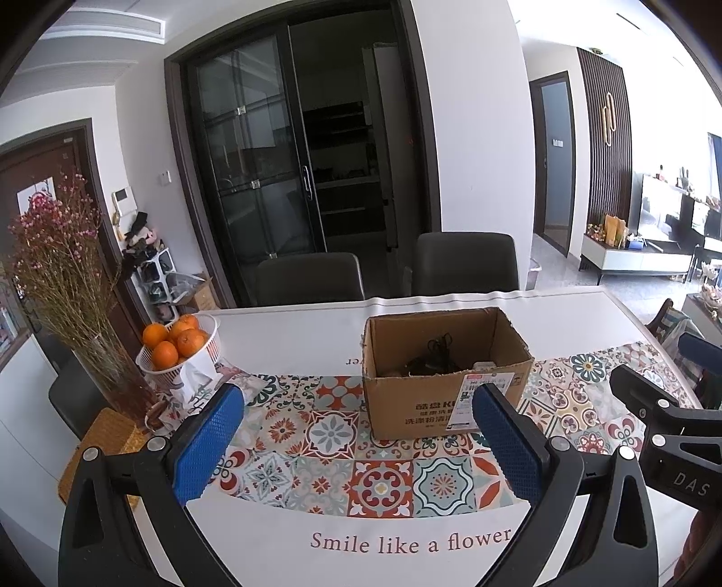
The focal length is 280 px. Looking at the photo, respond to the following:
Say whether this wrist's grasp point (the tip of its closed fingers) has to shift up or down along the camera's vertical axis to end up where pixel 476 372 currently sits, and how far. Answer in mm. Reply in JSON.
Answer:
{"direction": "down", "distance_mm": 50}

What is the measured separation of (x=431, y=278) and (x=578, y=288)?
534mm

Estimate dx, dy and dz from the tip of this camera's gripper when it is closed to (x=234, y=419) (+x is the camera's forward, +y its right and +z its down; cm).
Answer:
(-3.0, -5.1, 1.2)

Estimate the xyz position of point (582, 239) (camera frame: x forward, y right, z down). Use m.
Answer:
(2.048, 2.258, -0.682)

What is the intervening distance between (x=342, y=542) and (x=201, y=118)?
2.11m

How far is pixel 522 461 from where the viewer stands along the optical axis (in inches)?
2.59

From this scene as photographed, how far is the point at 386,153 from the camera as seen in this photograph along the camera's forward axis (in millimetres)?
1532

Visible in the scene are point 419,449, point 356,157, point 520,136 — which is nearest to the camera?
point 419,449

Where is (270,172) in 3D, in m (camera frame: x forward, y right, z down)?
(1.526, -0.542, -0.836)

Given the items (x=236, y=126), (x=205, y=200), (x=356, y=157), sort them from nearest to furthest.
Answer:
(x=236, y=126) → (x=205, y=200) → (x=356, y=157)

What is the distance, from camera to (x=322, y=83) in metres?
2.62

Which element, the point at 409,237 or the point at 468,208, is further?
the point at 409,237

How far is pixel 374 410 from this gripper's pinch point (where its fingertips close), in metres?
0.27

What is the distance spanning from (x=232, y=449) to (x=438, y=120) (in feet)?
5.20

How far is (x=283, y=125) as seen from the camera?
1.36 meters

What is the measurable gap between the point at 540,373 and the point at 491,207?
122.7 cm

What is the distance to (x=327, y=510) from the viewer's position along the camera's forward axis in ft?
1.08

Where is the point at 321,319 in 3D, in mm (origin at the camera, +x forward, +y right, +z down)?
(768, -100, 33)

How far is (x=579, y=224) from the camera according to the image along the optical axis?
212.8 cm

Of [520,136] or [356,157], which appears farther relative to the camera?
[356,157]

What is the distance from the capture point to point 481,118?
1125 millimetres

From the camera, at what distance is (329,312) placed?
0.79 meters

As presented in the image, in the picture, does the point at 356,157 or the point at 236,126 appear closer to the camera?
the point at 236,126

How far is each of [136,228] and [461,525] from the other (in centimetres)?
236.2

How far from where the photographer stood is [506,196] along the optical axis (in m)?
1.35

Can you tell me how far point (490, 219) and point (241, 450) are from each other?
63.51 inches

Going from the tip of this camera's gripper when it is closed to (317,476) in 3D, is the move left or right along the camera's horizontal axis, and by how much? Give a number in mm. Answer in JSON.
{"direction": "left", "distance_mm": 65}
